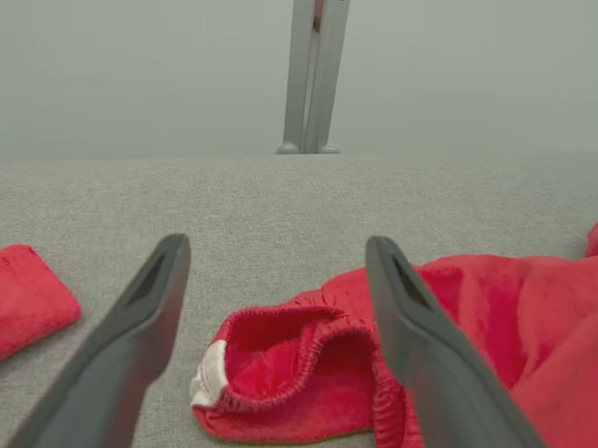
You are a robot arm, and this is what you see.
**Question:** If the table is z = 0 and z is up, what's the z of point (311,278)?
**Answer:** Measured up from the table, point (311,278) is at 0.000 meters.

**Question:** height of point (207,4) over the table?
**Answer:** Relative to the table, the height of point (207,4) is 0.071 meters.

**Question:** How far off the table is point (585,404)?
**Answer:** Point (585,404) is 0.043 meters above the table.

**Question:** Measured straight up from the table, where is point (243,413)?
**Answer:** Measured up from the table, point (243,413) is at 0.017 meters.

